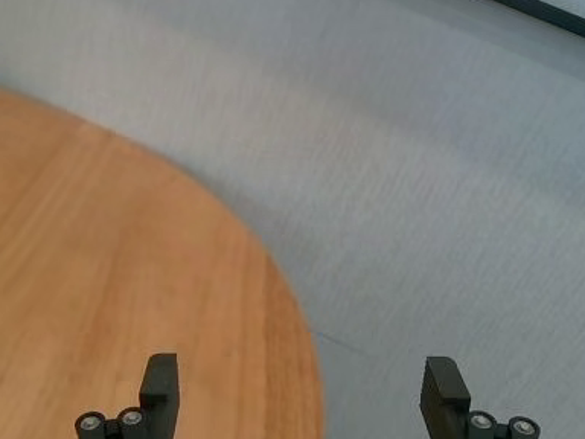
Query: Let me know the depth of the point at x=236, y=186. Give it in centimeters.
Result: 58.5 cm
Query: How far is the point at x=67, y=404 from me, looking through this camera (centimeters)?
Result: 30.2 cm
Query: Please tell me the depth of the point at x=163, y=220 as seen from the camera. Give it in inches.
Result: 19.1 in
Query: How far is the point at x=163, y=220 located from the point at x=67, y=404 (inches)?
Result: 8.1 in
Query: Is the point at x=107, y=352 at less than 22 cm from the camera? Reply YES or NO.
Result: NO
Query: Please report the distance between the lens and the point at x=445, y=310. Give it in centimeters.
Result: 58.8 cm
